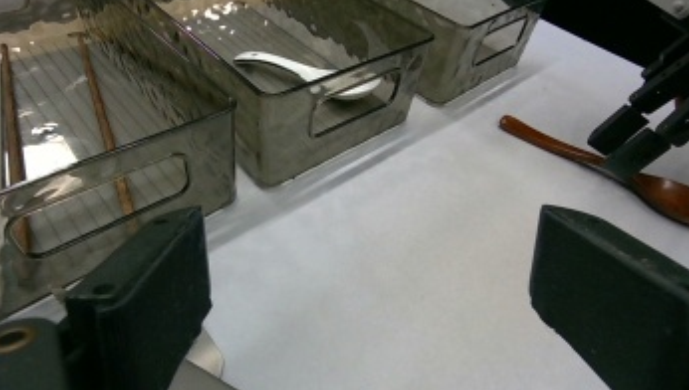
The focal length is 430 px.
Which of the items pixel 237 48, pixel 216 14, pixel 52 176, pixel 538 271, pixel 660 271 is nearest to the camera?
pixel 660 271

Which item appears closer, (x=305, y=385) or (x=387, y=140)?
(x=305, y=385)

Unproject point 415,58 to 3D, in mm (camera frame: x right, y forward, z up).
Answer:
(51, 313, 98)

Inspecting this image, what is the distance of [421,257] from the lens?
0.273m

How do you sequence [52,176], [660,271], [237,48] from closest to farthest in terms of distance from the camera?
[660,271], [52,176], [237,48]

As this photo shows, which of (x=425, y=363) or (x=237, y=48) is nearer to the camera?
(x=425, y=363)

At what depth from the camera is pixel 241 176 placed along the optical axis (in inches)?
11.67

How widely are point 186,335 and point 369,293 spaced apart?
0.573 feet

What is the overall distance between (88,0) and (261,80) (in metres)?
0.151

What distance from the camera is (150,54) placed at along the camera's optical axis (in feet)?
0.959

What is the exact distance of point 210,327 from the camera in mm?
220

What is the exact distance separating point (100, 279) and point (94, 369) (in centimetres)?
1.3

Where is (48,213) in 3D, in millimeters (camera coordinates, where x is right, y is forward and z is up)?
(-175, 249, -11)

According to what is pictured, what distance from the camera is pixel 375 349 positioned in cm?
22.6

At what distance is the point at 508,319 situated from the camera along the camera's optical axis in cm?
25.2

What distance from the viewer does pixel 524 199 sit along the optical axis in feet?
1.063

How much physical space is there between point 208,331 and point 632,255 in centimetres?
19.7

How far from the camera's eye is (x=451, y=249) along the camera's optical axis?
281mm

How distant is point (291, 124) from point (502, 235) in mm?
161

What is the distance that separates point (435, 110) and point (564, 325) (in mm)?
318

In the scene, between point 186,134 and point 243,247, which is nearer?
point 186,134

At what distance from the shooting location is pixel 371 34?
1.185ft

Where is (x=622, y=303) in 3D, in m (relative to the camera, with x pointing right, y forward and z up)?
(0.047, 0.074, -0.018)
